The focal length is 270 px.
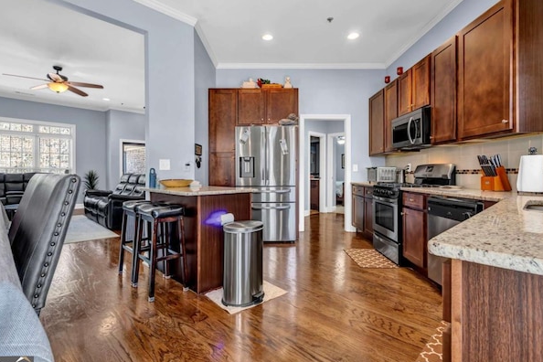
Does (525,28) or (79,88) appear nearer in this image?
(525,28)

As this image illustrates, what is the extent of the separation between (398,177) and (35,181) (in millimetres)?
4159

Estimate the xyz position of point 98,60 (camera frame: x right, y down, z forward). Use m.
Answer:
(-3.07, -2.13, 4.76)

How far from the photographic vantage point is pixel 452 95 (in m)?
2.66

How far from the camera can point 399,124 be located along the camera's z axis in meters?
3.57

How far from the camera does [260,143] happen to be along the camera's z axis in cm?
400

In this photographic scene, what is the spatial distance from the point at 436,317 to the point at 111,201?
5093 mm

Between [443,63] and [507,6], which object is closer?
[507,6]

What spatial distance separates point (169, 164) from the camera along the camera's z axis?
3188 mm

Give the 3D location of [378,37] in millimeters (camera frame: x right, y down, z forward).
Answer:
(1505, -2022, 3822)

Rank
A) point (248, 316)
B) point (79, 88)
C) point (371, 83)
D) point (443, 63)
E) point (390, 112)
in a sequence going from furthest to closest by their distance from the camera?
point (79, 88), point (371, 83), point (390, 112), point (443, 63), point (248, 316)

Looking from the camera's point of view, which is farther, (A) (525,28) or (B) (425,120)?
(B) (425,120)

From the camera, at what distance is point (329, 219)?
6.00 m

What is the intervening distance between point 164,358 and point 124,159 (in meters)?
8.02

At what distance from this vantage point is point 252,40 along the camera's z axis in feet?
12.8

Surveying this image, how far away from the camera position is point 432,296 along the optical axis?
2.30 m

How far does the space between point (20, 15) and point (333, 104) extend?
14.7 ft

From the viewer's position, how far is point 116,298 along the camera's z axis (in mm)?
2226

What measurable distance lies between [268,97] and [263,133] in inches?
24.4

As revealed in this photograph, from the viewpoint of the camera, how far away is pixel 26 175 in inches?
240

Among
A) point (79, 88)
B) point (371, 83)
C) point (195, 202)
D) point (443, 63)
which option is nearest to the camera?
point (195, 202)

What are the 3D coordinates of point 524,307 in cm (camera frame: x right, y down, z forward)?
(45, 23, 49)

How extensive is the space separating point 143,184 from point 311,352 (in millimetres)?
4918
